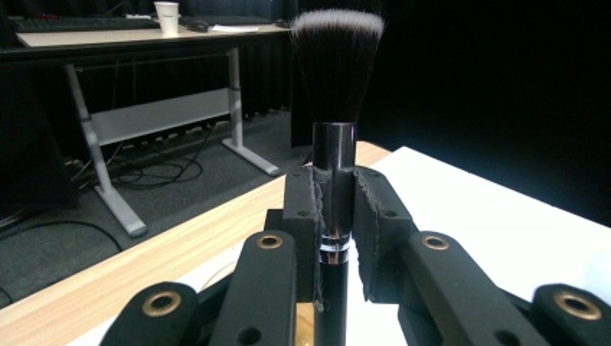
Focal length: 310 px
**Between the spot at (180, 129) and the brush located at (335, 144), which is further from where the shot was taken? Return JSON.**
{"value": "spot at (180, 129)"}

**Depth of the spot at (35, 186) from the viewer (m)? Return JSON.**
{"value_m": 1.22}

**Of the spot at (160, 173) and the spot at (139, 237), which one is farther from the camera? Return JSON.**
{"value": "spot at (160, 173)"}

